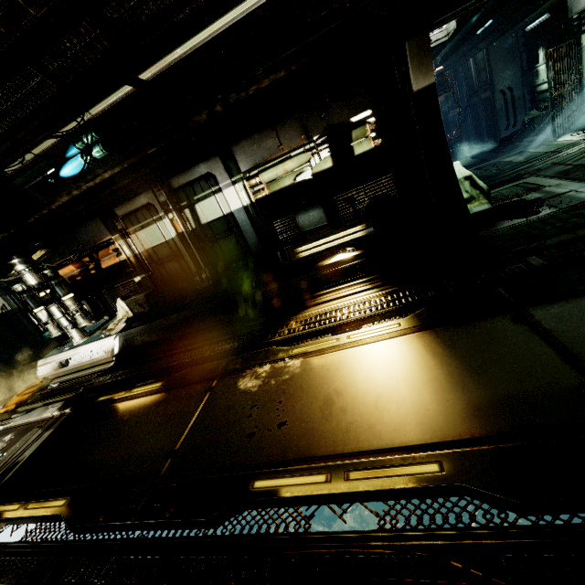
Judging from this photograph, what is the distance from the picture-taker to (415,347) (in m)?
3.00

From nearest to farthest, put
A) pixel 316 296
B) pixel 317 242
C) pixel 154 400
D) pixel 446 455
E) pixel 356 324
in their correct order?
pixel 446 455 → pixel 356 324 → pixel 154 400 → pixel 316 296 → pixel 317 242

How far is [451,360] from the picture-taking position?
2.66 m

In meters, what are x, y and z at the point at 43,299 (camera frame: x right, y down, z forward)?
(-6.06, 0.17, 7.11)

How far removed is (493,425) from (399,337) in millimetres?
1322

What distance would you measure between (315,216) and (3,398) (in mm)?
9171

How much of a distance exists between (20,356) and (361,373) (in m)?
11.6

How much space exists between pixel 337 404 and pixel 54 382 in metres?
7.50

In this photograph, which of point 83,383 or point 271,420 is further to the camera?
point 83,383

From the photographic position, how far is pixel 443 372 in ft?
8.44

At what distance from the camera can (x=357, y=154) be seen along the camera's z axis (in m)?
5.96

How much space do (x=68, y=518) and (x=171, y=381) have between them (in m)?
1.87

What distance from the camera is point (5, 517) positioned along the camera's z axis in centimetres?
315

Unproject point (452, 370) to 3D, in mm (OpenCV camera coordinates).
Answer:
(1398, 681, 2549)

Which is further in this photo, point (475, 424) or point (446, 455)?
point (475, 424)

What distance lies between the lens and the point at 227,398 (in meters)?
3.53

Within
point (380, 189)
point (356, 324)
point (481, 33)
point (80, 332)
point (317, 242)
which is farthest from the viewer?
point (481, 33)

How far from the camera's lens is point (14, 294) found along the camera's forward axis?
9.80 meters

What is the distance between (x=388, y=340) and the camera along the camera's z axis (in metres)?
3.29

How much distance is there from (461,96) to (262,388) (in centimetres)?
2139

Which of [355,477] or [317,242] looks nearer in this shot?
[355,477]

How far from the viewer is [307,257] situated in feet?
19.0

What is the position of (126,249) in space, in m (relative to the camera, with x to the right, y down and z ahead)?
(-4.47, -1.17, 7.88)
